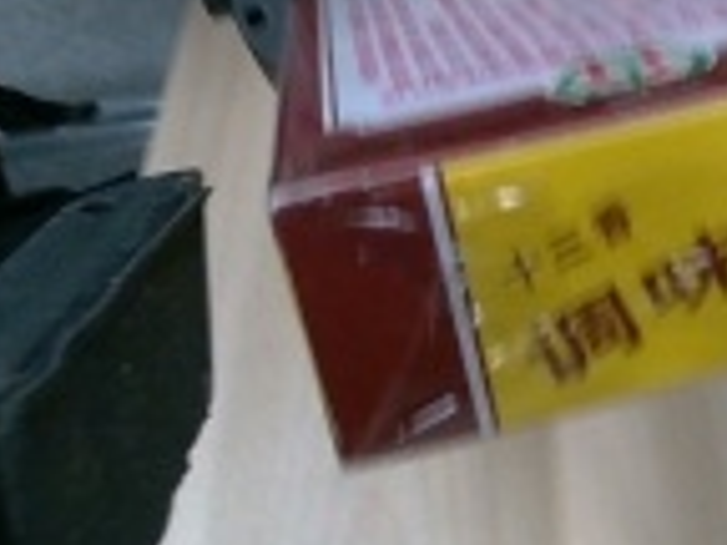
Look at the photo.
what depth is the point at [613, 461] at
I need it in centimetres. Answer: 21.5
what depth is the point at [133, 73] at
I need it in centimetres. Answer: 146.3
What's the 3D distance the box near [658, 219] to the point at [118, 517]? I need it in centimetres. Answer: 4.4
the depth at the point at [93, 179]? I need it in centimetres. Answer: 131.8
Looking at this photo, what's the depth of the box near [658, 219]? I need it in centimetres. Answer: 7.3
